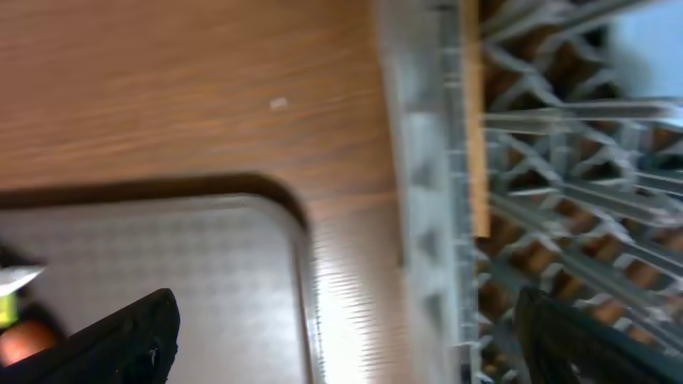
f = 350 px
**At which pixel can you see the rack, and how far away, in cm?**
(448, 160), 15 cm

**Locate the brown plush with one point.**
I don't see any brown plush in this image.

